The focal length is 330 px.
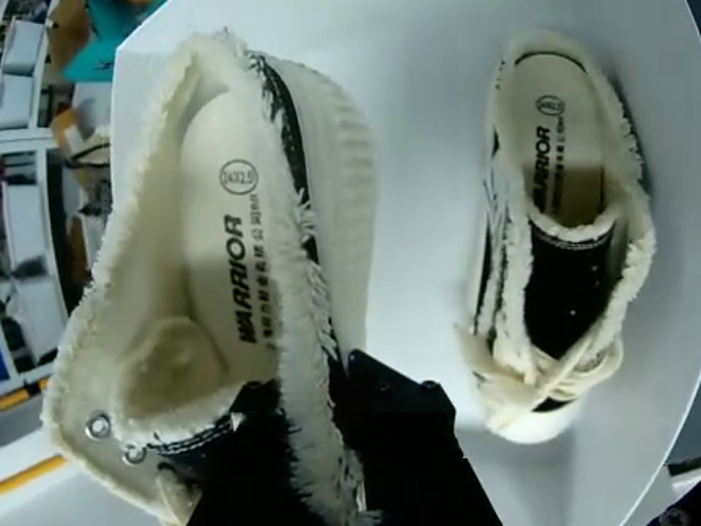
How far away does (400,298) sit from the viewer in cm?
25.4

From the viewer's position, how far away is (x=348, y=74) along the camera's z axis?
9.03 inches

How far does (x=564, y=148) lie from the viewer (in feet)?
0.513

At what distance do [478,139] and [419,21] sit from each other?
0.314 ft

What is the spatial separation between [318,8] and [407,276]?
0.652ft

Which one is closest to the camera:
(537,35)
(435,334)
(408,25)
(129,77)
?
(537,35)

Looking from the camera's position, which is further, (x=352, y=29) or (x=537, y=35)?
(x=352, y=29)

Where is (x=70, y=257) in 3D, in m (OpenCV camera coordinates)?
(-1.627, 0.007, 1.437)

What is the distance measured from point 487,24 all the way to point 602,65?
0.086 metres

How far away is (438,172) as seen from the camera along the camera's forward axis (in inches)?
8.68

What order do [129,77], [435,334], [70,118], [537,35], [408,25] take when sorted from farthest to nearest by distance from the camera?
1. [70,118]
2. [435,334]
3. [408,25]
4. [129,77]
5. [537,35]

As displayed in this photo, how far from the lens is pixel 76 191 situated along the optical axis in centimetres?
130.8

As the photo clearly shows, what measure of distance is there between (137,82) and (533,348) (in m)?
0.295

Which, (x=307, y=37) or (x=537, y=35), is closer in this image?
(x=537, y=35)

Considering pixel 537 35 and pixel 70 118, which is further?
pixel 70 118

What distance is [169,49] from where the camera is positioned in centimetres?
17.6

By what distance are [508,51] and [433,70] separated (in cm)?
6.4

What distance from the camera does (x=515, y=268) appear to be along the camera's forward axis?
12.2cm

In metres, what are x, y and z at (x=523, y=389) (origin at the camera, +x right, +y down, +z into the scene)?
(0.090, 0.067, 0.148)

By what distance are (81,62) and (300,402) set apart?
164.4 cm

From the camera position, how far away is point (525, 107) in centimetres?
16.0

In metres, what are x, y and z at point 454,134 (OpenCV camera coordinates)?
(0.072, -0.087, 0.209)

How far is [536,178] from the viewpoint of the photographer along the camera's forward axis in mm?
171
